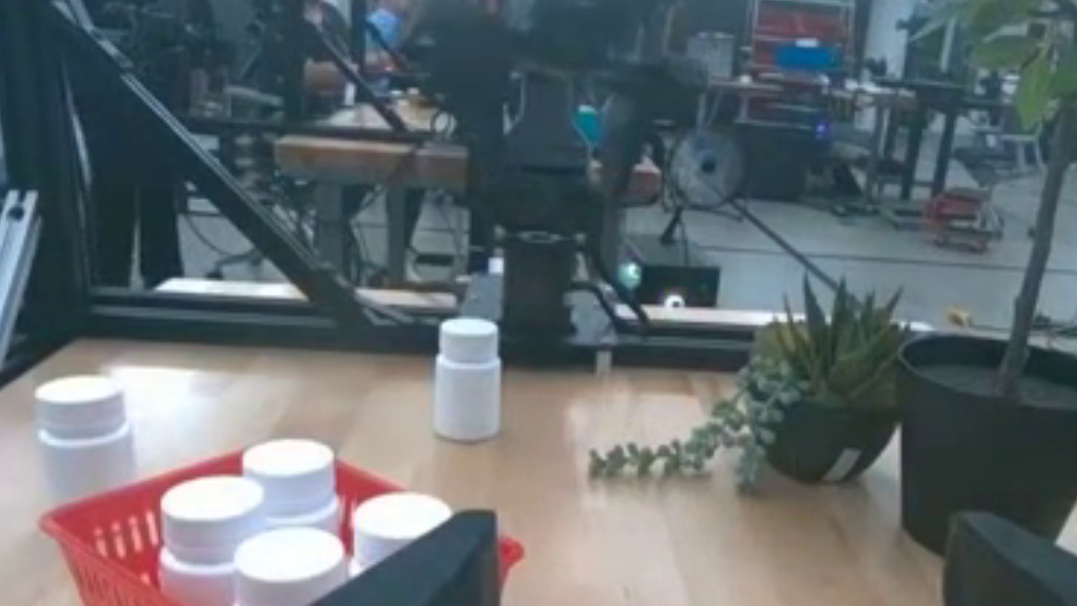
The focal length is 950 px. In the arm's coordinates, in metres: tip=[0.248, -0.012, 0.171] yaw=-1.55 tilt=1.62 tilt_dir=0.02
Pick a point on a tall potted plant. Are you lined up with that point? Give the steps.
Tall potted plant: pixel (1011, 425)
Where the gripper would land, going straight down: below the image
Gap right in the image ≈ 0.177 m
Gap up in the image ≈ 0.333 m
Image right, in the arm's axes = (cos(yaw), sin(yaw)) = (cos(-1.55), sin(-1.55)) = (0.021, -1.000)
Image up, in the arm's axes = (-sin(yaw), cos(yaw)) = (1.000, 0.021)
Move = gap right × image right + gap up × image up = 0.177 × (0.021, -1.000) + 0.333 × (1.000, 0.021) = (0.337, -0.170) m
Target = tip + move = (0.248, -0.012) + (0.337, -0.170) = (0.585, -0.182) m
Length of the move = √(0.337² + (-0.170)²) = 0.377 m
Lined up (within 0.02 m)? 0.377 ≥ 0.02, so no
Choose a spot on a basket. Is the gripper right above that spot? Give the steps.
Basket: pixel (144, 586)
Where the gripper would land, going straight down: below the image
Gap right in the image ≈ -0.167 m
Gap up in the image ≈ 0.185 m
Image right, in the arm's axes = (cos(yaw), sin(yaw)) = (cos(-1.55), sin(-1.55)) = (0.021, -1.000)
Image up, in the arm's axes = (-sin(yaw), cos(yaw)) = (1.000, 0.021)
Move = gap right × image right + gap up × image up = -0.167 × (0.021, -1.000) + 0.185 × (1.000, 0.021) = (0.181, 0.171) m
Target = tip + move = (0.248, -0.012) + (0.181, 0.171) = (0.429, 0.159) m
Length of the move = √(0.181² + 0.171²) = 0.249 m
Lined up (within 0.02 m)? 0.249 ≥ 0.02, so no
